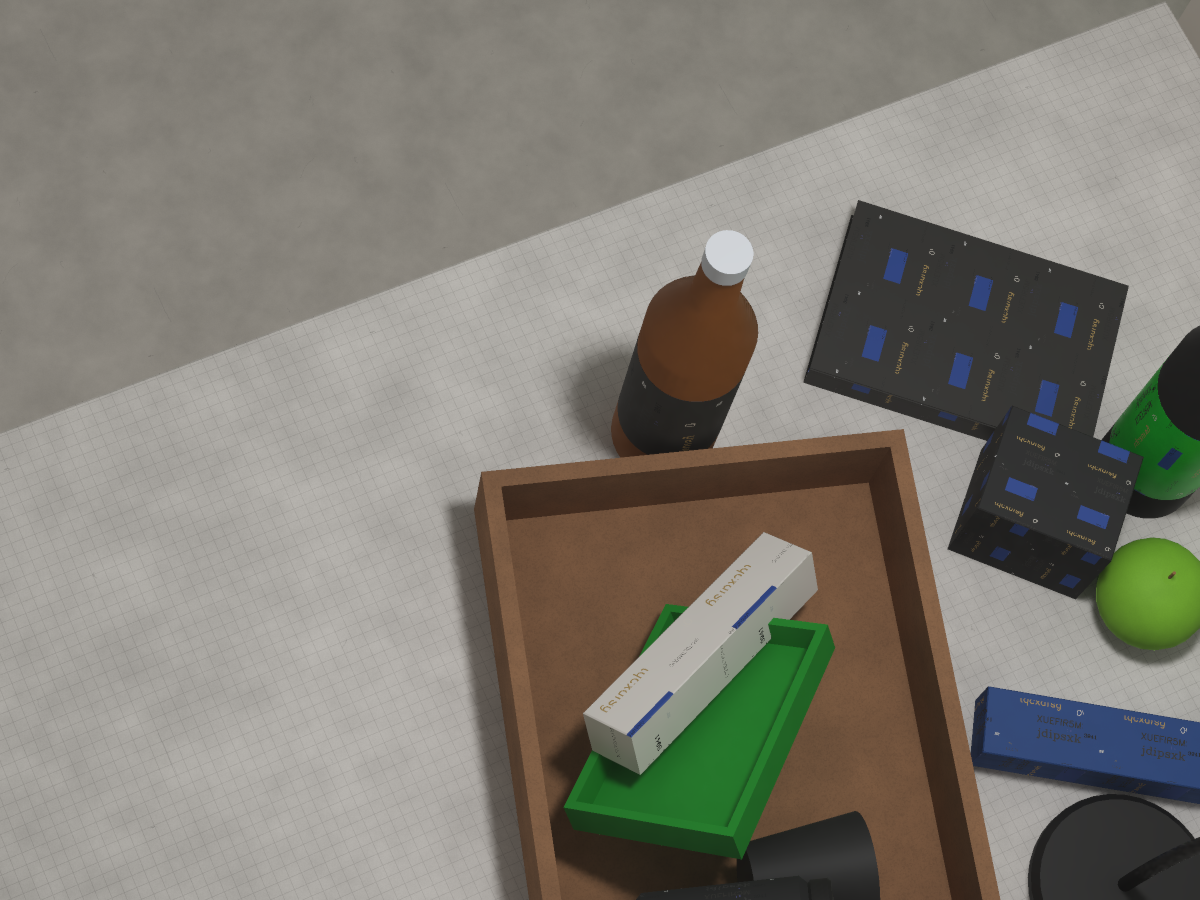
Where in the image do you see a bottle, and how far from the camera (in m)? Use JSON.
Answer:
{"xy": [689, 356], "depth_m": 1.649}

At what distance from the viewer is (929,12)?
2.80m

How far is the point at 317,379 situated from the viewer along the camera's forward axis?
183.3 centimetres

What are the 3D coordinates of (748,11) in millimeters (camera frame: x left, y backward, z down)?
(-162, -2778, -479)

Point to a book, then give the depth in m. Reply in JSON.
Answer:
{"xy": [962, 328], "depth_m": 1.878}

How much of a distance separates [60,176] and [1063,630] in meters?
1.25

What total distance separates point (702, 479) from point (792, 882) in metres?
0.31

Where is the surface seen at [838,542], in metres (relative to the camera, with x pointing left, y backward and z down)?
(-0.171, -1.830, 0.067)

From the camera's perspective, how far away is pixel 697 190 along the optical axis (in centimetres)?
192.4

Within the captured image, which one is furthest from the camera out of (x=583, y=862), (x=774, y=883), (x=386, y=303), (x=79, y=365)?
(x=79, y=365)

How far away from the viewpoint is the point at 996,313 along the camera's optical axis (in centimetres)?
188.5

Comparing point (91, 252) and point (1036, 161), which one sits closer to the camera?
point (1036, 161)

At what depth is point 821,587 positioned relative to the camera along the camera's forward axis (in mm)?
1816

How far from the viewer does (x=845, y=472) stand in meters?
1.82

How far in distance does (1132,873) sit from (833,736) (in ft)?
0.73

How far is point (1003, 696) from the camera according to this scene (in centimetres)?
176.5

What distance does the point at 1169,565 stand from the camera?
1.78 m

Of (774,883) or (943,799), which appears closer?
(774,883)

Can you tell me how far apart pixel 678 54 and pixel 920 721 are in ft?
3.80
